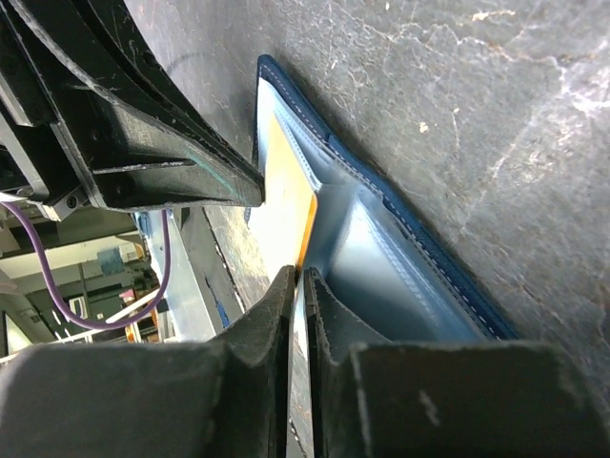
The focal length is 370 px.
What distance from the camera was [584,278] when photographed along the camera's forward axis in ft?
0.234

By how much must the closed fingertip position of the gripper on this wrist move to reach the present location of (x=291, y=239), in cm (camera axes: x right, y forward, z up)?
(-0.3, 0.3, 1.4)

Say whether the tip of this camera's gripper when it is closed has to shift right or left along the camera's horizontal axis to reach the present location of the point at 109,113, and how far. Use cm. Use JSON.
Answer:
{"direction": "left", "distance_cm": 8.6}

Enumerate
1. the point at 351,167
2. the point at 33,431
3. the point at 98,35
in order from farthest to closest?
the point at 98,35 > the point at 351,167 > the point at 33,431

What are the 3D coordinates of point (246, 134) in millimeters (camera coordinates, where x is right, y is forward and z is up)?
(-31, 205, 53)

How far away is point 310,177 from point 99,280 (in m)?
5.795

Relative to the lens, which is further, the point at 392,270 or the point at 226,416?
the point at 392,270

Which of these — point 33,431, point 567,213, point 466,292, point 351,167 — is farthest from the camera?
point 351,167

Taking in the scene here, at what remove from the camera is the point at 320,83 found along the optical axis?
13.3 cm

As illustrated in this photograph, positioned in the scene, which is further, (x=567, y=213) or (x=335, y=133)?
(x=335, y=133)

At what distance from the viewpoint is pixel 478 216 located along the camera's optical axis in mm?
89

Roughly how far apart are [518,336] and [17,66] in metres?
0.190

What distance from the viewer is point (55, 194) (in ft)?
0.576

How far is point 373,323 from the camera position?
122 millimetres

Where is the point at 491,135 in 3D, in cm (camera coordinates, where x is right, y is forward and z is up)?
(4.1, 8.1, 2.1)

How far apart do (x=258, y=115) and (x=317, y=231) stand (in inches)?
2.55

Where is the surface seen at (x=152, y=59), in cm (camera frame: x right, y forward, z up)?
(-7.0, 17.1, 7.9)

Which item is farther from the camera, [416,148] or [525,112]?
[416,148]

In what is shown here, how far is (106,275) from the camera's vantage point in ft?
17.024

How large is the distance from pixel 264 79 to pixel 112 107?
0.070 metres

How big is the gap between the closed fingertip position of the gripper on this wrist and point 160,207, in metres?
0.086

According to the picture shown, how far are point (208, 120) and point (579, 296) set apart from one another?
24.2 cm

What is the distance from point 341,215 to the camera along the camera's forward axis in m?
0.126

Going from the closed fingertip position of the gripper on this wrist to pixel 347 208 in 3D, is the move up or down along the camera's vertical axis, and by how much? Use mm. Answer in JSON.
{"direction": "up", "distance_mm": 25}

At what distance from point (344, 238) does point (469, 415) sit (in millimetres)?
100

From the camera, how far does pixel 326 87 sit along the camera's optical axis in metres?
0.131

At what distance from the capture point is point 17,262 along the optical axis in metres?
5.395
